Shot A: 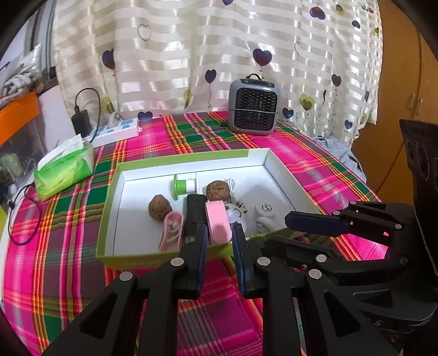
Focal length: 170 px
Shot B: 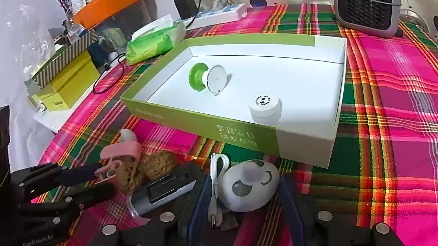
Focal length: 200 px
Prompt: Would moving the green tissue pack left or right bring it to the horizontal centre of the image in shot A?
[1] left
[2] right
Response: 2

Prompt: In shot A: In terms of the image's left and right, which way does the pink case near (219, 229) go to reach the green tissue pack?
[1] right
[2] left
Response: 2

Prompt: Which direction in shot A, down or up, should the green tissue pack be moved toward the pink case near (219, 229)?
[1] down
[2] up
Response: 1

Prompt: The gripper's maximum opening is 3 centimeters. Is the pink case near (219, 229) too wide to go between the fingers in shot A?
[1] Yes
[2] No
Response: 2

